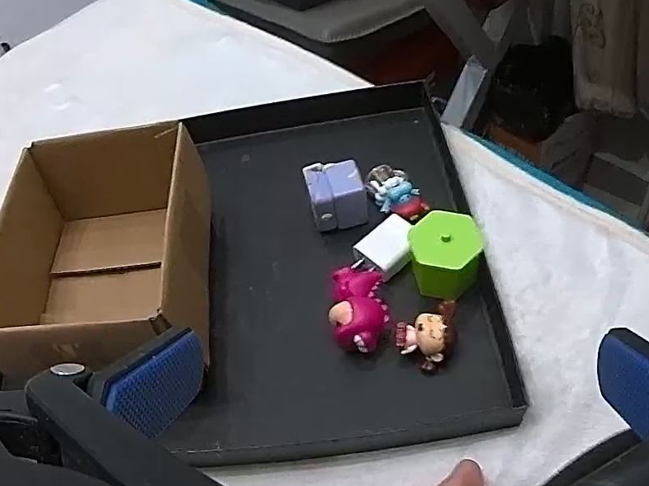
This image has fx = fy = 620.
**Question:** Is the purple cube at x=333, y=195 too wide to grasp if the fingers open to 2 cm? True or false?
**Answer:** true

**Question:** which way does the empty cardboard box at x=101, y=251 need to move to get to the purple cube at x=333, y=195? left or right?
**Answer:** right

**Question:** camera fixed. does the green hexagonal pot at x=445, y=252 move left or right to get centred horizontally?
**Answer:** left

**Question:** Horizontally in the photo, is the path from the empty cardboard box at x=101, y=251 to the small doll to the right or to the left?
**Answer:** right

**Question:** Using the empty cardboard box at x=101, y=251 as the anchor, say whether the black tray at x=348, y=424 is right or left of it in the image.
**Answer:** right

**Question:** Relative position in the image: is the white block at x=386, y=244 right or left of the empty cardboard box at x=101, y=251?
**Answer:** right

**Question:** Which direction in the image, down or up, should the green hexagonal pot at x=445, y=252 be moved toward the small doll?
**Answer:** down

